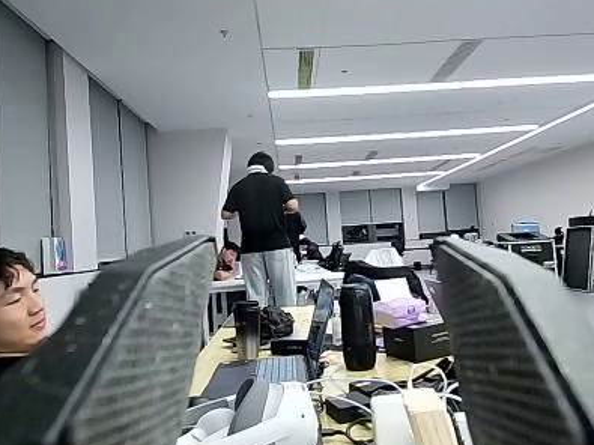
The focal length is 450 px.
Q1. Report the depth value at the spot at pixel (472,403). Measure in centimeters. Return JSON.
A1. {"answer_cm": 7.7}

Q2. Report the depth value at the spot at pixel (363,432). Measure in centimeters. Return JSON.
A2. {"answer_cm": 76.3}

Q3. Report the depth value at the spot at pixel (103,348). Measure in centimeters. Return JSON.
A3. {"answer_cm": 6.2}

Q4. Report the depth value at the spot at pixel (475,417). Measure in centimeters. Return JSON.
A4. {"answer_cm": 7.6}

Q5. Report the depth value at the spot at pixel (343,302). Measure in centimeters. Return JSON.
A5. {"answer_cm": 119.5}

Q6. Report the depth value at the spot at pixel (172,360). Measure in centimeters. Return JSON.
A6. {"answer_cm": 7.8}

